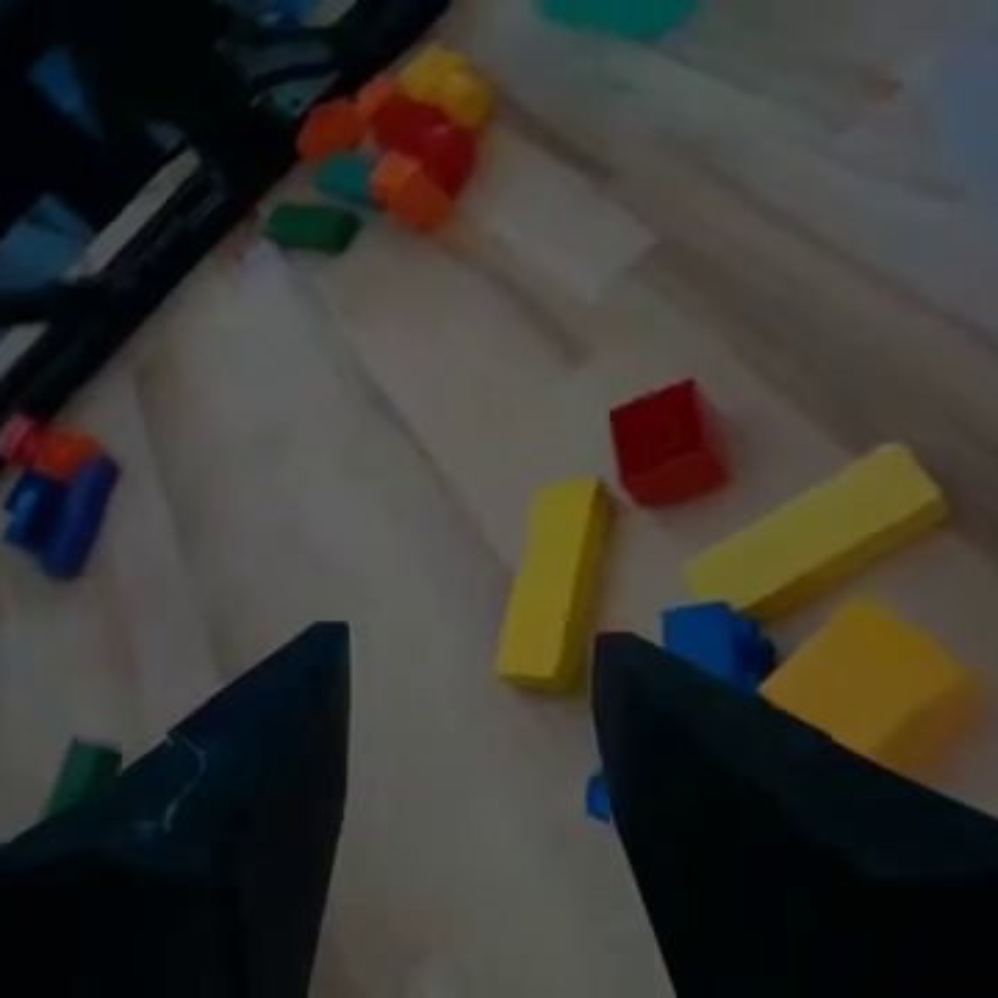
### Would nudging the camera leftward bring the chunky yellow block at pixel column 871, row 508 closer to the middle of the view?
No

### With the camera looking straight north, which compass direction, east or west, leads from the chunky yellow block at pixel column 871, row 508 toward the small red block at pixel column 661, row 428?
West

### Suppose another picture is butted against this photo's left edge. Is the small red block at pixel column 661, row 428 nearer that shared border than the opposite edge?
No

